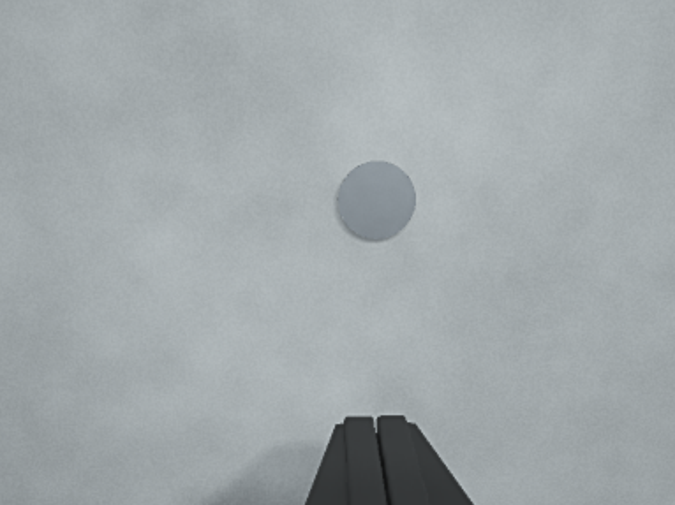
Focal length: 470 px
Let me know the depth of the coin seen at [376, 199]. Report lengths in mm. The coin seen at [376, 199] appears at a camera distance of 134 mm.
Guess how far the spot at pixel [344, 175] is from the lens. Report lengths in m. The z-distance from the camera to the spot at pixel [344, 175] is 0.135 m.
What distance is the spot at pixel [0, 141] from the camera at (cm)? The range from the camera to the spot at pixel [0, 141] is 13.3 cm.
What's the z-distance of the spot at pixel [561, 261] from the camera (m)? The spot at pixel [561, 261] lies at roughly 0.140 m from the camera.
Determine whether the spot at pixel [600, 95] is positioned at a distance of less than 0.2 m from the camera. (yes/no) yes
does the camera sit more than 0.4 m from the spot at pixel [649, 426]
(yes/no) no
